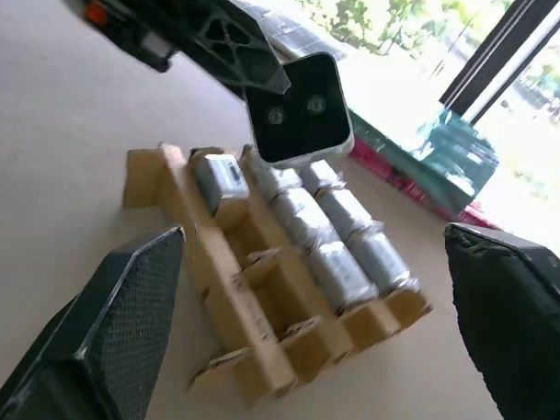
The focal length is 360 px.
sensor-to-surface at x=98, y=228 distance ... 24 cm.
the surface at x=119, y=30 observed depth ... 16 cm.
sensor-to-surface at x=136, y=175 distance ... 24 cm.
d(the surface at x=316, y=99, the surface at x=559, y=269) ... 11 cm.
